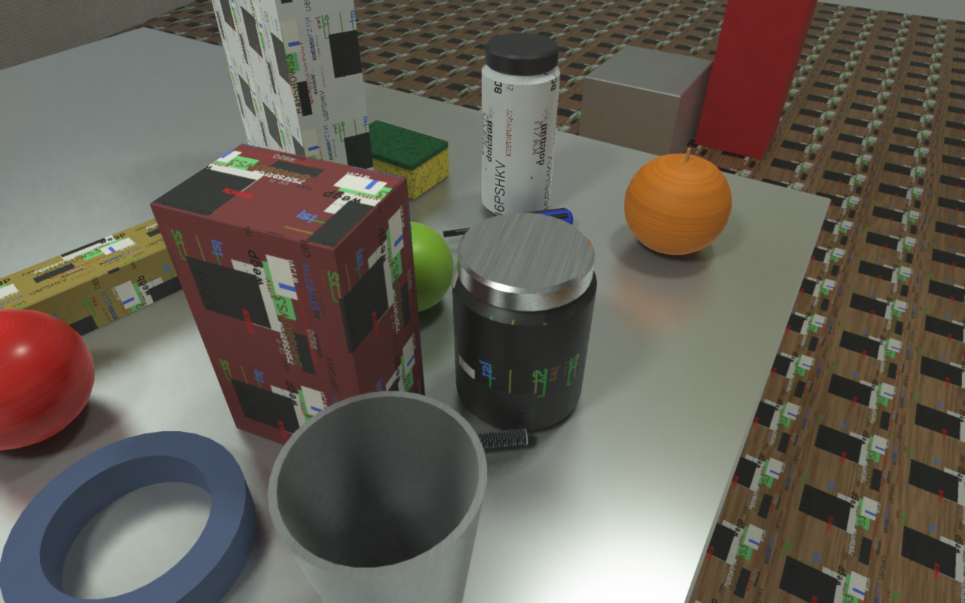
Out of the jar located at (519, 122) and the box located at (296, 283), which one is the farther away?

the jar

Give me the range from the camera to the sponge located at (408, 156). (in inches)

approx. 22.4 inches

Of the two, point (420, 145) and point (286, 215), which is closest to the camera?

point (286, 215)

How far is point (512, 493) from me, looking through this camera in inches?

approx. 13.6 inches

